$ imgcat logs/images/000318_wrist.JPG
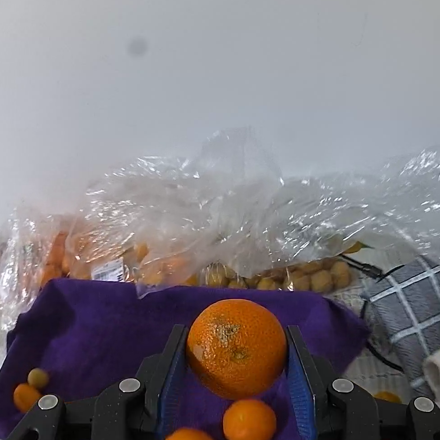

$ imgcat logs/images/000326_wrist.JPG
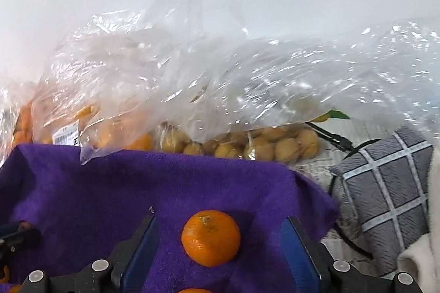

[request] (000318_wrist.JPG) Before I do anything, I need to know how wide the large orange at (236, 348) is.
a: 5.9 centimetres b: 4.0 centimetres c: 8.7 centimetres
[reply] b
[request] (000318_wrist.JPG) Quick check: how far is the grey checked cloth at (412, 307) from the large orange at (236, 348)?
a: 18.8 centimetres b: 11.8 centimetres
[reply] a
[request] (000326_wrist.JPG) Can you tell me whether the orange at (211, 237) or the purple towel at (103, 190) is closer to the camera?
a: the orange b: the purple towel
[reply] a
